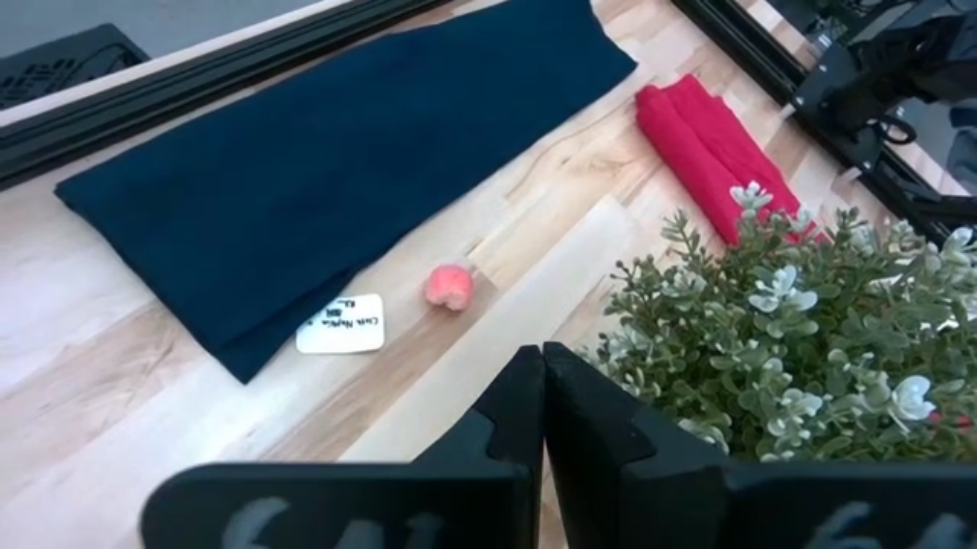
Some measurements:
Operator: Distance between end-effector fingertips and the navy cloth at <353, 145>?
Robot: 11.1 inches
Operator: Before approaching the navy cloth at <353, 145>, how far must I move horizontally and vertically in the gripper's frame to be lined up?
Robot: left by 4.3 inches, then up by 1.0 inches
